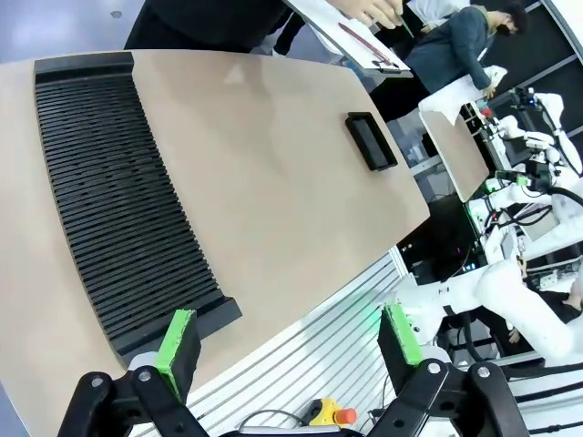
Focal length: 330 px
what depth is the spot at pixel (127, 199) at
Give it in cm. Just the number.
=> 42.4
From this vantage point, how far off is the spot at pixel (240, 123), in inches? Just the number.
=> 25.5
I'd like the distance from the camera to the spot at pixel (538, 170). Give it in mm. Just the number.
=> 733
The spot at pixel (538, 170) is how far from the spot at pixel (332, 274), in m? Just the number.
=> 0.661
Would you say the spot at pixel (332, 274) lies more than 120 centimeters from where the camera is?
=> no
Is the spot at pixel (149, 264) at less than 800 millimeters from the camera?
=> yes
